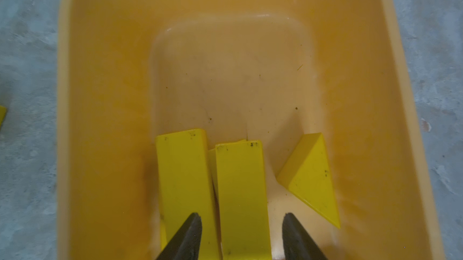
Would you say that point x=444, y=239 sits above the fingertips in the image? no
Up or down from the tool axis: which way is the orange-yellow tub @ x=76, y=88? up
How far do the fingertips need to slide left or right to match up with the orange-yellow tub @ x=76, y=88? left by 8 centimeters
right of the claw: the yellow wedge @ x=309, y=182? yes
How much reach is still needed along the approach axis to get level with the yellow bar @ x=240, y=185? ~1 centimeter
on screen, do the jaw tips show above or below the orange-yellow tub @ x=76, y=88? below
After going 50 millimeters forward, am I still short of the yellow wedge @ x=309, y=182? no
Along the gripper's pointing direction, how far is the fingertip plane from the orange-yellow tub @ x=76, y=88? ~2 centimeters
